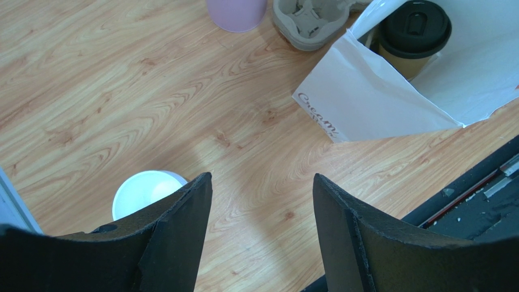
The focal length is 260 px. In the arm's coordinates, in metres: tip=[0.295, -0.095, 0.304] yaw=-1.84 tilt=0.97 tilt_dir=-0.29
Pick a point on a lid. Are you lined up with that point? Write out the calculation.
Lid: pixel (415, 27)
Going straight down, the gripper lands at: (256, 176)
Error right in the picture ≈ 0.195 m
Error up in the picture ≈ 0.189 m
Picture right, in the arm's axes = (cos(yaw), sin(yaw)) = (cos(-1.84), sin(-1.84)) = (-0.266, -0.964)
Picture up, in the arm's axes = (-sin(yaw), cos(yaw)) = (0.964, -0.266)
Move = error right × picture right + error up × picture up = 0.195 × (-0.266, -0.964) + 0.189 × (0.964, -0.266) = (0.130, -0.238) m
New position = tip + move = (0.295, -0.095) + (0.130, -0.238) = (0.425, -0.333) m
Length of the move = √(0.130² + (-0.238)²) = 0.271 m
Lined up (within 0.02 m)? 0.271 ≥ 0.02, so no
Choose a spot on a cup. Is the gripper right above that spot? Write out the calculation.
Cup: pixel (236, 15)
Going straight down, the gripper lands at: (256, 176)
Error right in the picture ≈ -0.035 m
Error up in the picture ≈ 0.250 m
Picture right, in the arm's axes = (cos(yaw), sin(yaw)) = (cos(-1.84), sin(-1.84)) = (-0.266, -0.964)
Picture up, in the arm's axes = (-sin(yaw), cos(yaw)) = (0.964, -0.266)
Move = error right × picture right + error up × picture up = -0.035 × (-0.266, -0.964) + 0.250 × (0.964, -0.266) = (0.250, -0.033) m
New position = tip + move = (0.295, -0.095) + (0.250, -0.033) = (0.545, -0.128) m
Length of the move = √(0.250² + (-0.033)²) = 0.252 m
Lined up (within 0.02 m)? 0.252 ≥ 0.02, so no
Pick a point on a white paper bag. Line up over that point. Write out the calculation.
White paper bag: pixel (355, 95)
Going straight down, the gripper lands at: (256, 176)
Error right in the picture ≈ 0.104 m
Error up in the picture ≈ 0.089 m
Picture right, in the arm's axes = (cos(yaw), sin(yaw)) = (cos(-1.84), sin(-1.84)) = (-0.266, -0.964)
Picture up, in the arm's axes = (-sin(yaw), cos(yaw)) = (0.964, -0.266)
Move = error right × picture right + error up × picture up = 0.104 × (-0.266, -0.964) + 0.089 × (0.964, -0.266) = (0.058, -0.124) m
New position = tip + move = (0.295, -0.095) + (0.058, -0.124) = (0.353, -0.219) m
Length of the move = √(0.058² + (-0.124)²) = 0.137 m
Lined up already (within 0.02 m)? 0.137 ≥ 0.02, so no
